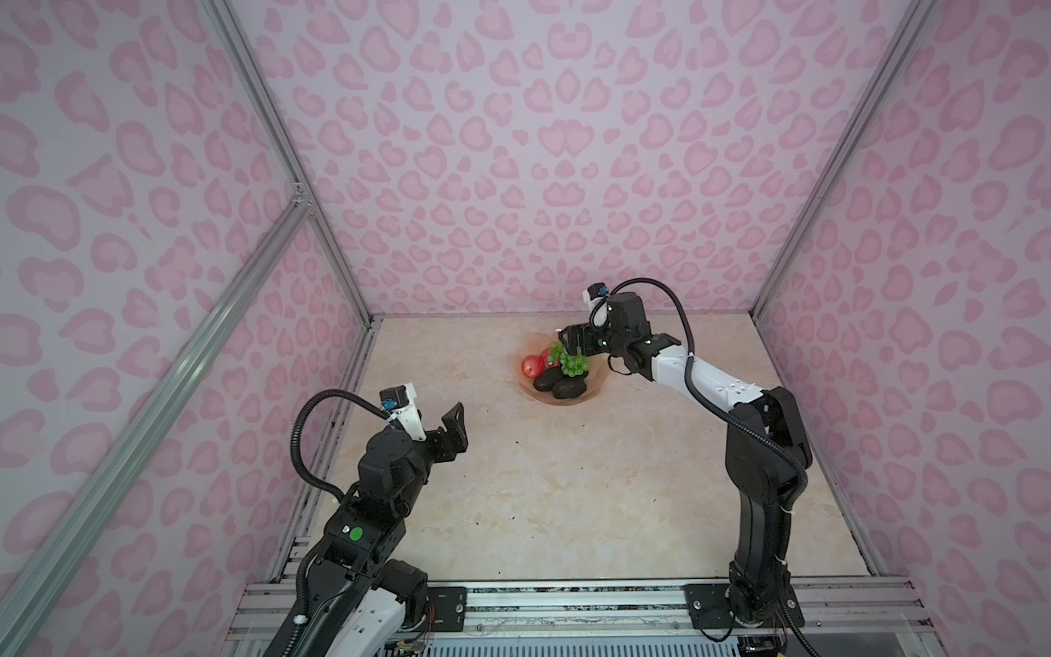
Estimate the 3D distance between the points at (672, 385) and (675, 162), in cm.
55.7
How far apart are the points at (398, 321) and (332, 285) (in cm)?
20.5
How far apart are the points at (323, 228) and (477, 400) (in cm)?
57.1
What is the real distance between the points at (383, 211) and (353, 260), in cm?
19.3
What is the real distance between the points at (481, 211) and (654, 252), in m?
0.471
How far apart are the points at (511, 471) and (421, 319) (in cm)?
56.2
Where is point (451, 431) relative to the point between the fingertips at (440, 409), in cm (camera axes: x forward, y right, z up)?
-8.5, 3.8, -2.3
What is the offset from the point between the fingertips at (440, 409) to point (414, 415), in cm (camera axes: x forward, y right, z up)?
-10.8, -1.4, 0.6
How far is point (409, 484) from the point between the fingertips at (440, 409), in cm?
20.0
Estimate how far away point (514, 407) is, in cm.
103.2
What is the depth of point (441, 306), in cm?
124.8
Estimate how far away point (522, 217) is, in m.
1.025
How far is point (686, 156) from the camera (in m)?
0.918
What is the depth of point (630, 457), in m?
0.945
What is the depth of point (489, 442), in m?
0.971
